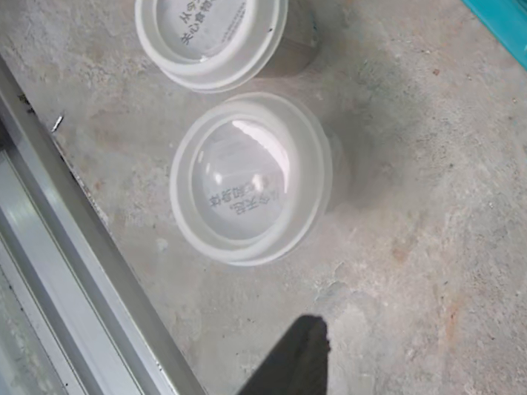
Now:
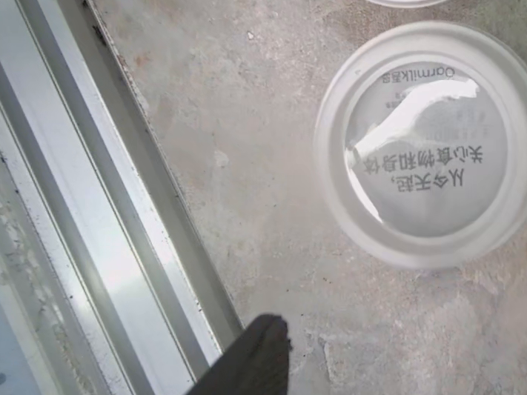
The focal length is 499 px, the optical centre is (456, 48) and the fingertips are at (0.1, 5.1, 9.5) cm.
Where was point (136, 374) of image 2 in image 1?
out of view
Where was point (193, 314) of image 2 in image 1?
[155, 374]
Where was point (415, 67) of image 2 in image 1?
[226, 126]
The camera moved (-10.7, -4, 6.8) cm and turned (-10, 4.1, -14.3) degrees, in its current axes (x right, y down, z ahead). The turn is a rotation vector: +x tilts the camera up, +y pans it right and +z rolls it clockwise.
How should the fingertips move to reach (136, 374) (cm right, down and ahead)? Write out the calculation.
Match in image 1: out of view, so can't triangulate
Estimated depth ≈ 23.3 cm
Right of the camera ≈ -15.0 cm
Down from the camera ≈ 14.2 cm
From the fingertips = (right, down, depth) - fingertips = (-15.0, 14.2, 23.3) - (0.1, 5.1, 9.5) = (-15.1, 9.1, 13.8) cm
Would the fingertips close on that exact spot? no
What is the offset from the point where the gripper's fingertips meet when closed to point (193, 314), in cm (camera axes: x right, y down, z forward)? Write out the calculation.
Match in image 1: (155, 374)
Lens distortion: small
With the camera's turn undone = (155, 374) rotated by (10, -4.1, 14.3) degrees = (71, 192)
Disparity in x = 71 - 193 = -122 px
Pixels from centre = 71 - 456 = -385 px
Depth = (focal length * move right - pixels from centre * move ahead) / disparity = (499 * (-10.7) - (-385) * 6.8) / (-122) = (-5339.3 - (-2618)) / (-122) = -2721.3 / (-122) = 22.3 cm
Right of the camera ≈ -11.8 cm
Down from the camera ≈ 11.1 cm
From the fingertips = (right, down, depth) - fingertips = (-11.8, 11.1, 22.3) - (0.1, 5.1, 9.5) = (-11.9, 6.0, 12.8) cm
Would the fingertips close on that exact spot? no
